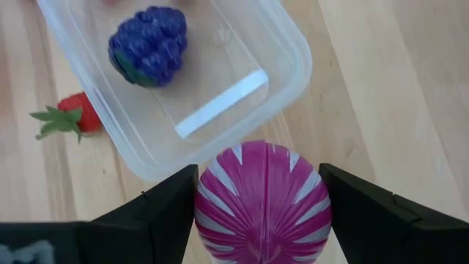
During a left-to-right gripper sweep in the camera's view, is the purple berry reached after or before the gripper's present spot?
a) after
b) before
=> b
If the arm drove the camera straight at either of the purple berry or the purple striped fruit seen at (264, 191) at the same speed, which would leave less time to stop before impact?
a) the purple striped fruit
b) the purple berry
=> a
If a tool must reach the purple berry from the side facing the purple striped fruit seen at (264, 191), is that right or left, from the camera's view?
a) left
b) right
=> b
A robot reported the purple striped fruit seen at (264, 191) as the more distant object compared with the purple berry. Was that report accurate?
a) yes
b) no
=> b
